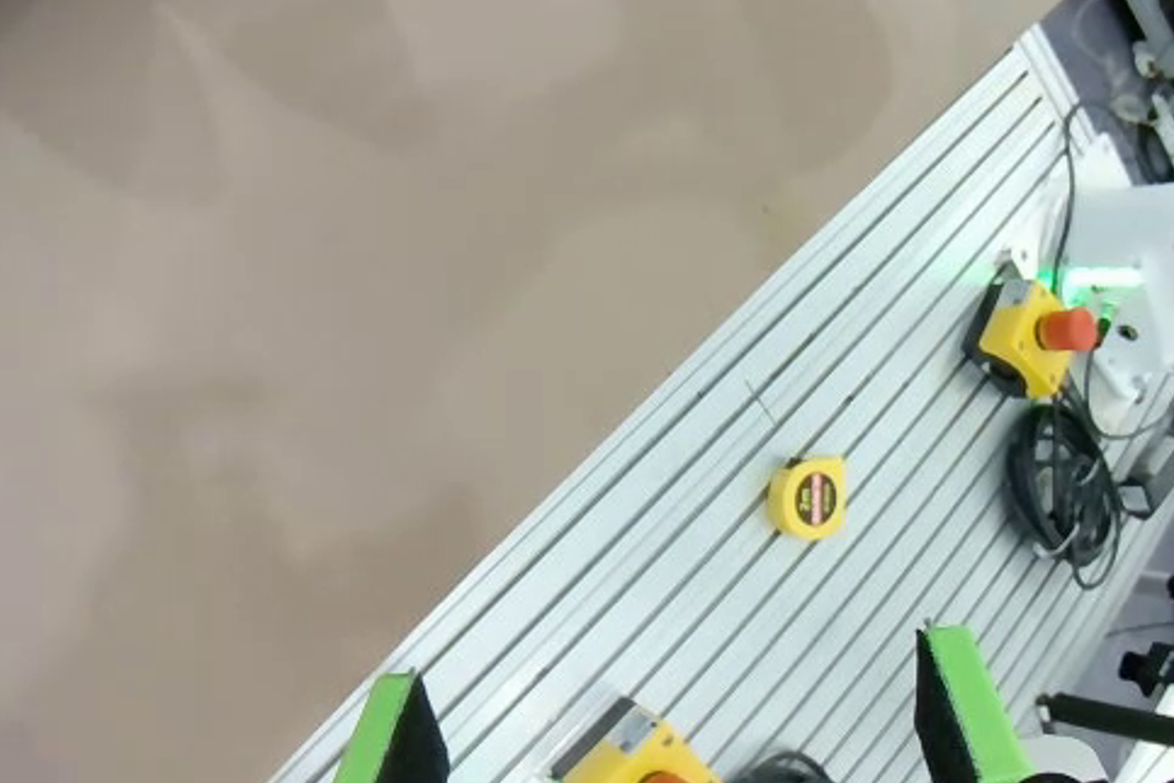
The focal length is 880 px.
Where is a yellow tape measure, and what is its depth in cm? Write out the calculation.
Position in the image: (805, 499)
Edges: (806, 458), (806, 541)
Size in pixels = 541 - 458 = 83 px
Actual size ≈ 6.0 cm
Distance = focal length · actual size / size in pixels = 880 · 6.0 / 83 = 63.6 cm
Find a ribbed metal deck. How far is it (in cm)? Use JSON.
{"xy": [856, 458], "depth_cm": 68.6}
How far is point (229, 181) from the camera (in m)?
0.335
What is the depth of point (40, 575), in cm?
29.7
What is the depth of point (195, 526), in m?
0.332
